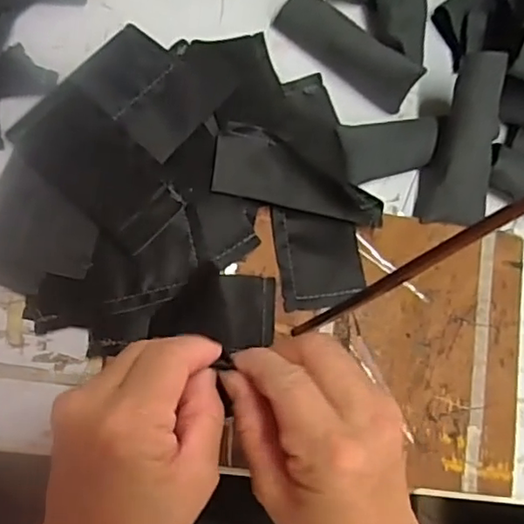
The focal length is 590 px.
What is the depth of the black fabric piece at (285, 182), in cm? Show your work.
Edge pixels: (213, 166), (382, 206)
Actual span ≈ 11.3 cm
Apparent span = √((382 − 213)² + (206 − 166)²) = 174 px
Distance from the camera = focal length × actual span / apparent span = 590 × 11.3 / 174 = 38.3 cm
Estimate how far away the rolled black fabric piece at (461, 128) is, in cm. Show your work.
Edge pixels: (478, 51), (447, 224)
Actual span ≈ 11.7 cm
Apparent span = √((478 − 447)² + (224 − 51)²) = 176 px
Distance from the camera = focal length × actual span / apparent span = 590 × 11.7 / 176 = 39.2 cm
